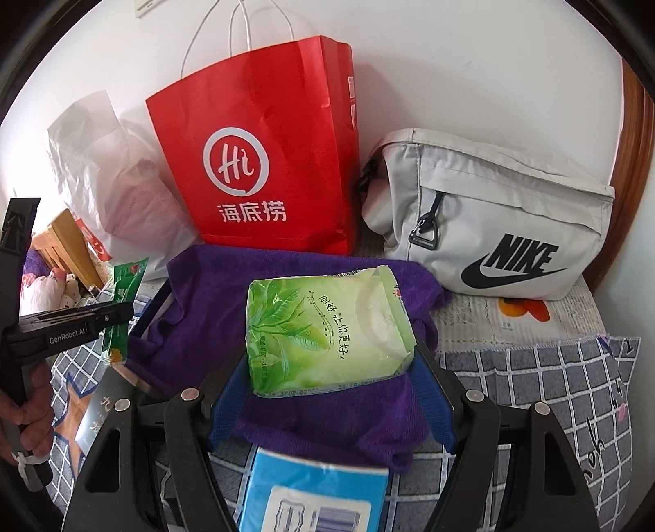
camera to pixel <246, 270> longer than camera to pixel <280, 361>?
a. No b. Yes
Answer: b.
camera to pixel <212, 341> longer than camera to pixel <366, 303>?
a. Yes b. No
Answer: a.
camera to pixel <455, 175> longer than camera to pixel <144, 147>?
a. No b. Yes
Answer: a.
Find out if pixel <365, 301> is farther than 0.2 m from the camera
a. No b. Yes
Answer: a.
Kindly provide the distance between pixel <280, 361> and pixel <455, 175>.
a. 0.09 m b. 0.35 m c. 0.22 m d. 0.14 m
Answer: c.
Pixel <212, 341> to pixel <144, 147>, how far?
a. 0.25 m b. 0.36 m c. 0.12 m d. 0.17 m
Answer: b.
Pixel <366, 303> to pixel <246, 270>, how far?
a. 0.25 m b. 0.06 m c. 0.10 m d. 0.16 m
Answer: a.
